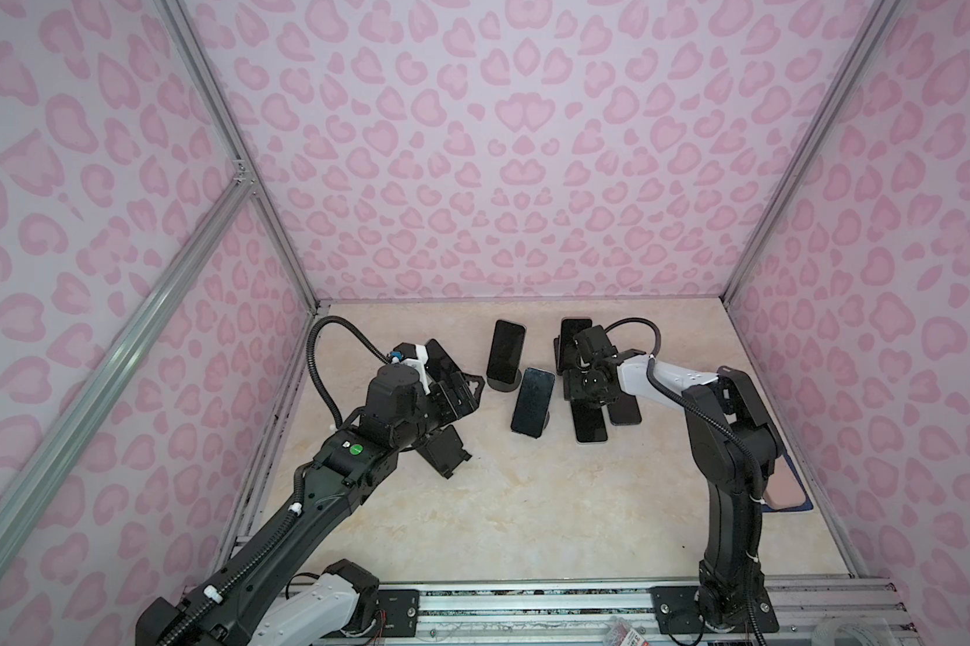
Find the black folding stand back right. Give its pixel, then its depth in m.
(558, 368), 1.074 m
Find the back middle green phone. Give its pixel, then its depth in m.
(507, 339), 0.968 m
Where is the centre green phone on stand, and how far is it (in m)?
(535, 391), 0.940 m
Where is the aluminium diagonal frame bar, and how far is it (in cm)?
(241, 193), 88.3 cm
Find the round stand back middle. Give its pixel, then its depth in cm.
(501, 385), 103.5 cm
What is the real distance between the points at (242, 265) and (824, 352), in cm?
127.4
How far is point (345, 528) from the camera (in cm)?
84.3
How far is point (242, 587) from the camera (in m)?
0.41
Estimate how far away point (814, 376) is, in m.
0.97
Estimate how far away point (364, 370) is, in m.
1.08
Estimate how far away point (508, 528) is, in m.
0.84
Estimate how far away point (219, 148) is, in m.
0.87
